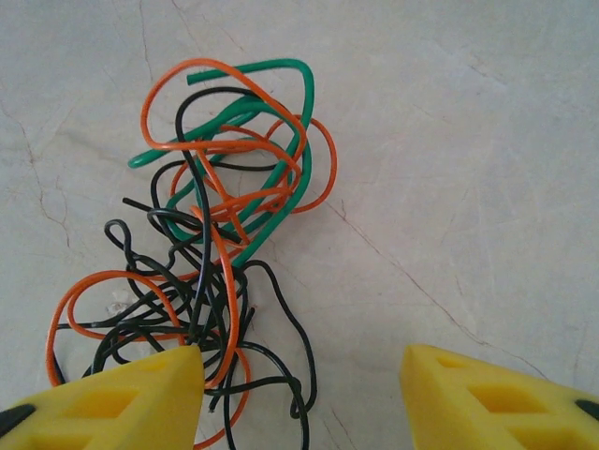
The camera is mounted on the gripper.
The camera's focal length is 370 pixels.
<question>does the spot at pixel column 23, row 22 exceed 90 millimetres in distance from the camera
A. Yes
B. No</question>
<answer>A.</answer>
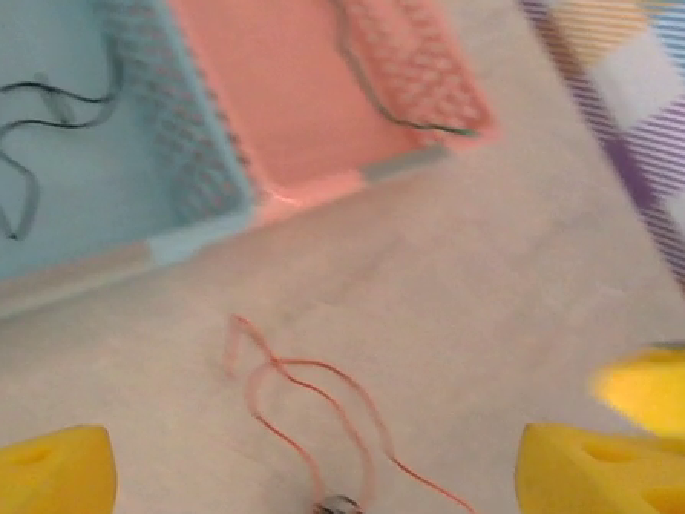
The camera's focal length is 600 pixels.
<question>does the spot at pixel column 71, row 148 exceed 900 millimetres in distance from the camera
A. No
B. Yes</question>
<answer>A.</answer>
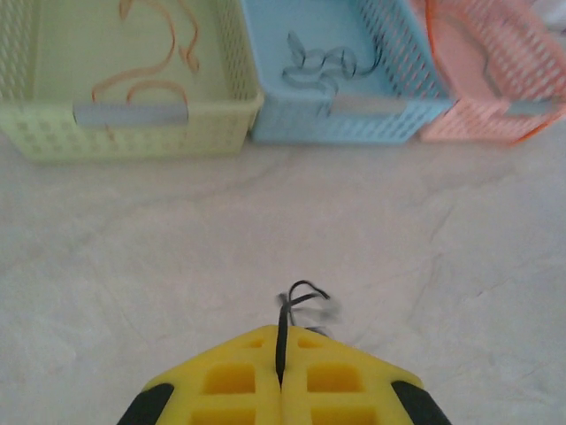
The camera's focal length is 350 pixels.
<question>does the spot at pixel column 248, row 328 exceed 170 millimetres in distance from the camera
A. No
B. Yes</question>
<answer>B.</answer>
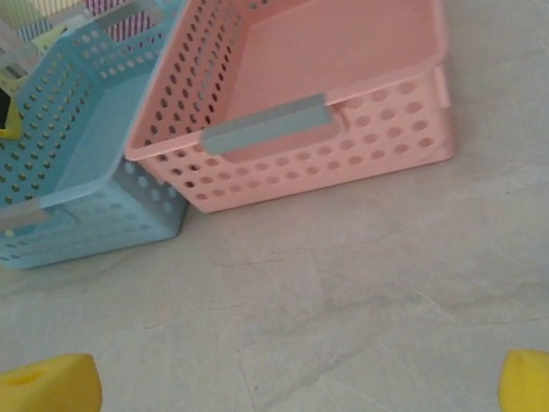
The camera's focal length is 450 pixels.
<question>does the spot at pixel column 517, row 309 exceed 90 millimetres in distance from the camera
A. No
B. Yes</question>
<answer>B.</answer>
